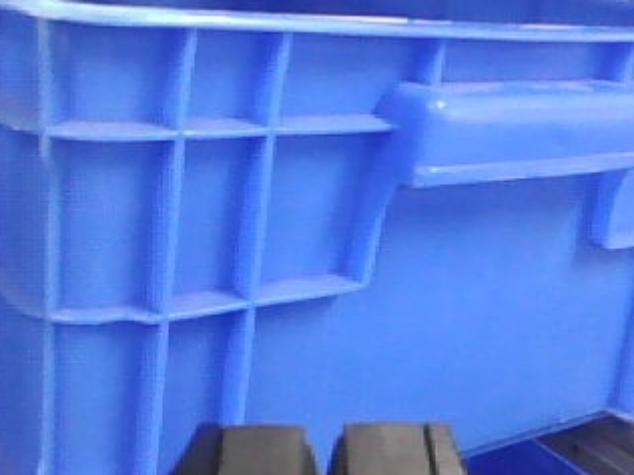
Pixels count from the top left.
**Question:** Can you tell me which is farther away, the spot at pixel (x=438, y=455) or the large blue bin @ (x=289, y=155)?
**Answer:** large blue bin @ (x=289, y=155)

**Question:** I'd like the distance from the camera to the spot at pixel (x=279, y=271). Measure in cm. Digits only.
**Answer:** 28.6

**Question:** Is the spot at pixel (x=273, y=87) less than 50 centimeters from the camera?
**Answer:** yes

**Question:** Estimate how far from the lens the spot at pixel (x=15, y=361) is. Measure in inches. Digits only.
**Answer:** 10.6

